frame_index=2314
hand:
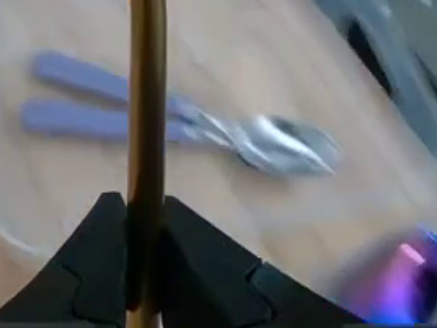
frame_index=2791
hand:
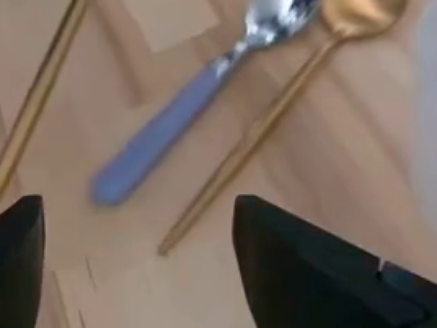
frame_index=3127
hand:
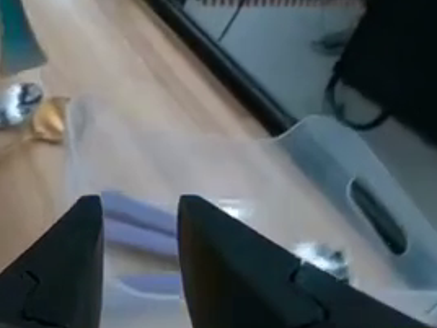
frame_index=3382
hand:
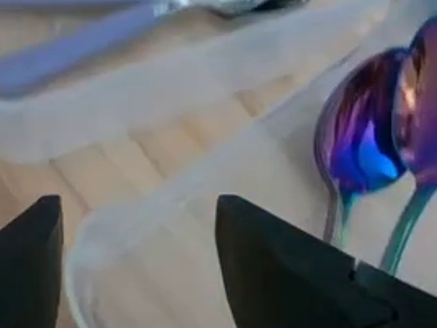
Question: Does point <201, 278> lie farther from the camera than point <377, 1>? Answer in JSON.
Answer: {"result": false}

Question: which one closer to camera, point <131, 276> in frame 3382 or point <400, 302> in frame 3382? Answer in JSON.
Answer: {"result": "point <400, 302> in frame 3382"}

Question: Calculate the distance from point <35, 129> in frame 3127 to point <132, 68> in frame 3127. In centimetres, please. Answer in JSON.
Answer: {"result_cm": 15.0}

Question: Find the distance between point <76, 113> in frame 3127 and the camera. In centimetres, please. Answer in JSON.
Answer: {"result_cm": 39.7}

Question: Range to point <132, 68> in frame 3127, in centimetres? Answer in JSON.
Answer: {"result_cm": 49.2}

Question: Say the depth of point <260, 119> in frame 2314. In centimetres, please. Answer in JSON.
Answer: {"result_cm": 29.4}

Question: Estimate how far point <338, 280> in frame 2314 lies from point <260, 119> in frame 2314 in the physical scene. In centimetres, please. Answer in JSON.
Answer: {"result_cm": 8.9}

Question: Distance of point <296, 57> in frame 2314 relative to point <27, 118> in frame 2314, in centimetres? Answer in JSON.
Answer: {"result_cm": 17.3}

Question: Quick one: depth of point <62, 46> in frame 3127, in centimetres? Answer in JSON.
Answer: {"result_cm": 47.5}

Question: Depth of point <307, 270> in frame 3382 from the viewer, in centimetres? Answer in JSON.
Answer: {"result_cm": 7.9}

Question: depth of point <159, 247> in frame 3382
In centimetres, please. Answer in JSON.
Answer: {"result_cm": 22.7}

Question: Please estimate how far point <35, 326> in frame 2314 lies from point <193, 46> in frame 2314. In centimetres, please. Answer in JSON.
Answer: {"result_cm": 29.6}

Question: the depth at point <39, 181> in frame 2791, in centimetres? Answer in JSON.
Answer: {"result_cm": 26.0}

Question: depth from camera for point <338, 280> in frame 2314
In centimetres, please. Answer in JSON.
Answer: {"result_cm": 28.9}

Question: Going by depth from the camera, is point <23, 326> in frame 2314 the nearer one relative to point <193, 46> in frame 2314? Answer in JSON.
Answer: {"result": true}

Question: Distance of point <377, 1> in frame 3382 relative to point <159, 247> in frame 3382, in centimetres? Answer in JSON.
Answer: {"result_cm": 18.8}

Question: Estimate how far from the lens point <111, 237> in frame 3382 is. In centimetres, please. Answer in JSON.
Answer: {"result_cm": 22.2}

